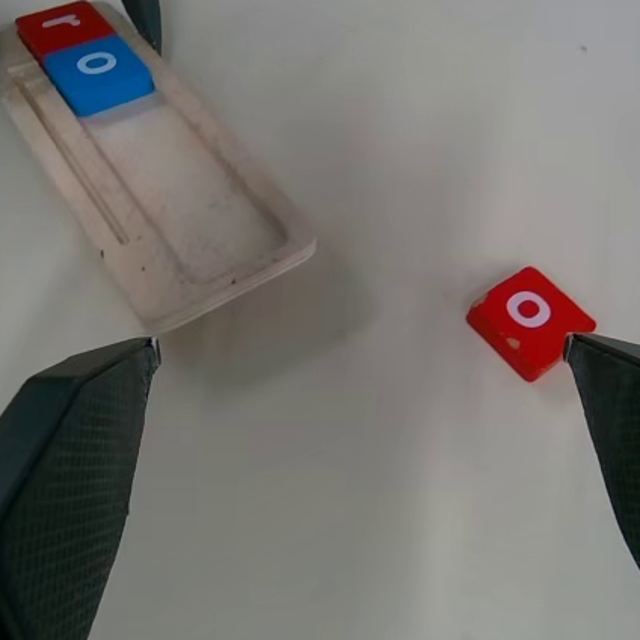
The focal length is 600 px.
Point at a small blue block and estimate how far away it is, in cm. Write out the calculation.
Position in the image: (98, 74)
Opposite edges: (58, 88), (139, 60)
Apparent size = sqrt((139 - 58)^2 + (88 - 60)^2) = 86 px
True size: about 3.5 cm
Depth = focal length * true size / apparent size = 600 * 3.5 / 86 = 24.4 cm
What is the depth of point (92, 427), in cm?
7.5
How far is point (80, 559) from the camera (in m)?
0.070
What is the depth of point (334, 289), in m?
0.208
